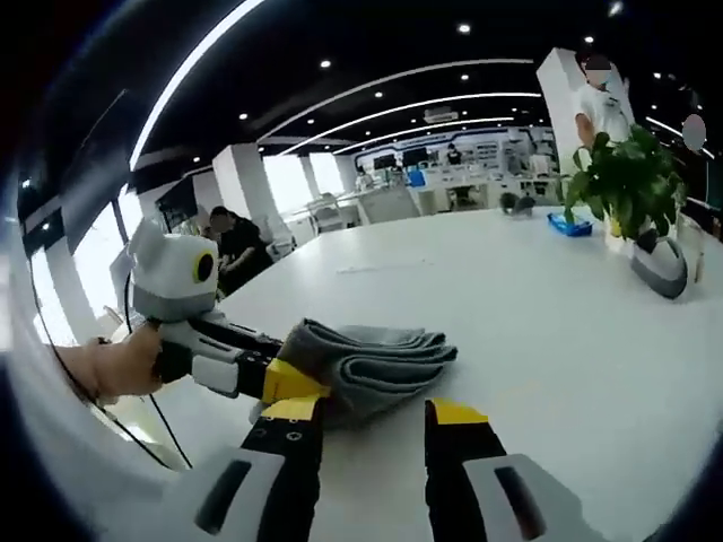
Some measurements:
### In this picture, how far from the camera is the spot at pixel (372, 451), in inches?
about 7.3 in

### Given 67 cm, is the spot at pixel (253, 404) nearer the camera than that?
yep

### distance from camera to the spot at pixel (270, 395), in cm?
about 14.1 cm

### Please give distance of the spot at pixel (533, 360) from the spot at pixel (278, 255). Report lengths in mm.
about 2428 mm

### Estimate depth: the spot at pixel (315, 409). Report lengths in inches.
about 3.6 in

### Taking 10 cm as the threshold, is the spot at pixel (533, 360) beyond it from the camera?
yep

